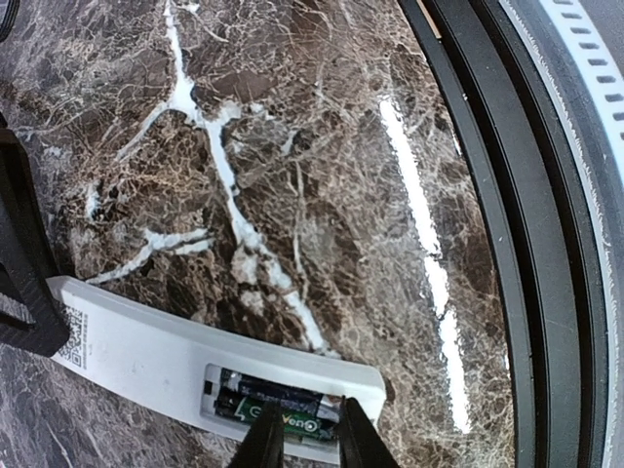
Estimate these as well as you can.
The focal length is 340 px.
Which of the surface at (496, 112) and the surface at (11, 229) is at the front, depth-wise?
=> the surface at (11, 229)
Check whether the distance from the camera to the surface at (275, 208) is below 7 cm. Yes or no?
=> no
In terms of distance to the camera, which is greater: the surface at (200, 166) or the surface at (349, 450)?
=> the surface at (200, 166)
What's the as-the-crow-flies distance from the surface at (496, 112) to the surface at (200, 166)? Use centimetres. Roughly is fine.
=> 13 cm
